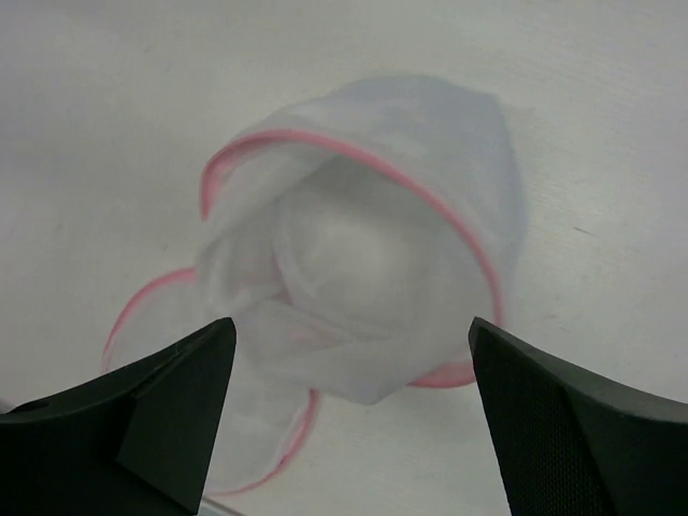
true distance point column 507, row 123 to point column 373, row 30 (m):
0.105
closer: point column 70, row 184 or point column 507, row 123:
point column 507, row 123
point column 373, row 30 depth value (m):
0.272
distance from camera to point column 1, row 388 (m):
0.327
